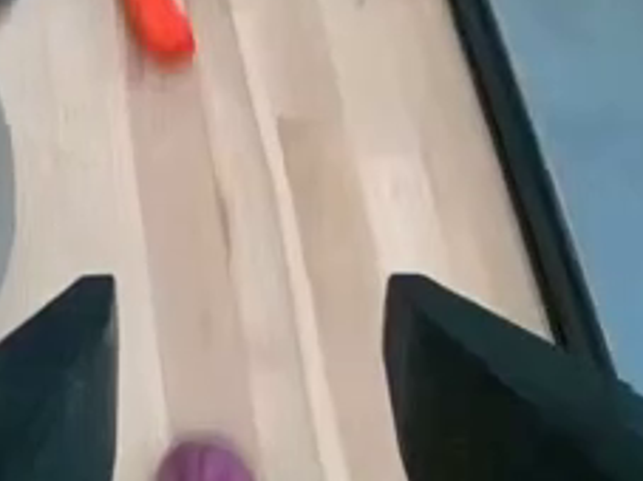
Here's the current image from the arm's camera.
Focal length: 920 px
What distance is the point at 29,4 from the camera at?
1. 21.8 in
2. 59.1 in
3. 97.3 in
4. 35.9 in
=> 1.
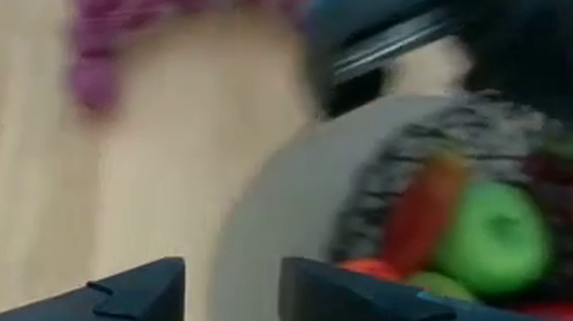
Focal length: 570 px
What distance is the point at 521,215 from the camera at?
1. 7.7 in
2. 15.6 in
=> 2.
